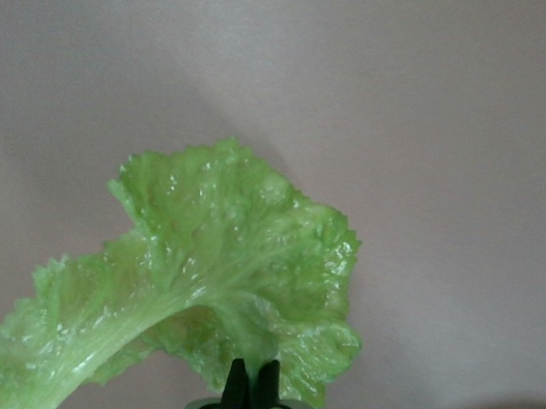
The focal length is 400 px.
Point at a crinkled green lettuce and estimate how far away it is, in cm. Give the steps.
Pixel: (231, 267)
Edge pixels: (5, 321), (354, 257)
Span in the image = √((354 − 5)² + (321 − 257)²) = 355 px
Physical span ≈ 12.1 cm
Depth = focal length × physical span ÷ span in the image = 400 × 12.1 ÷ 355 = 13.6 cm
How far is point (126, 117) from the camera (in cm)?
24.9
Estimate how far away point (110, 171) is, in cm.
25.4
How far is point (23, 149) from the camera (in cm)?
25.2
